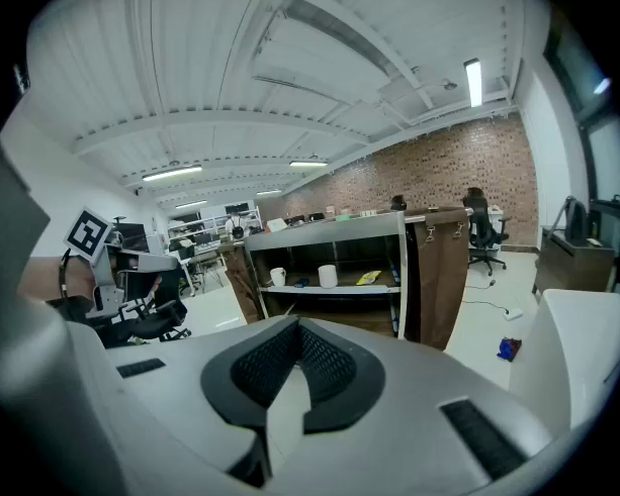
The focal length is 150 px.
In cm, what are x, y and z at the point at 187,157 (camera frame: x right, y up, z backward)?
(-245.5, 182.7, -226.0)

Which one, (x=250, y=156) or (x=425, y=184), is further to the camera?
(x=250, y=156)

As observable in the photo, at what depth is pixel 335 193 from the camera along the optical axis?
175.70 inches

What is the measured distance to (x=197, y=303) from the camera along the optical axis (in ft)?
7.389

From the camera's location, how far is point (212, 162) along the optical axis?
9.151ft

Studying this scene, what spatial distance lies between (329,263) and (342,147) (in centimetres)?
387.7

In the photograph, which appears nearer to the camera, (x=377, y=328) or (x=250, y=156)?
(x=377, y=328)

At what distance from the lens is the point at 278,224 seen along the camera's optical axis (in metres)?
0.784

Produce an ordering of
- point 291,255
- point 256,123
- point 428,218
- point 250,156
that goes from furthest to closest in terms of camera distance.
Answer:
point 250,156 > point 256,123 > point 291,255 > point 428,218

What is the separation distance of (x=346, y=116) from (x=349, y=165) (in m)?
1.669

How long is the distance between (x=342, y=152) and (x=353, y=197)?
53.48 inches

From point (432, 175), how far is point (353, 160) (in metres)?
2.021

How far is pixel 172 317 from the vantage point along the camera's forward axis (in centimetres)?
107.6

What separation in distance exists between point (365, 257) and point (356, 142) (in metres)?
3.702

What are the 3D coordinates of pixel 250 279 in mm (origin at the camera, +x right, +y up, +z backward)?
(-346, -184, -842)

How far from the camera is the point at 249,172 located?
398.6 cm

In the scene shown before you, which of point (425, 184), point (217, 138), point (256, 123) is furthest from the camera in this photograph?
point (425, 184)

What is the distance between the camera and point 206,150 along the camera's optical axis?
7.591 feet

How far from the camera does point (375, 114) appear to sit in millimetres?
2238

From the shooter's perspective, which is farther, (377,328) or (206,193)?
(206,193)

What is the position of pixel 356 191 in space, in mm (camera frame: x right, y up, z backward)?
(1298, 1565, -3988)

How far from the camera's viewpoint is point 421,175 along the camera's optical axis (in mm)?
2688

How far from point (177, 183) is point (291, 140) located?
10.996ft
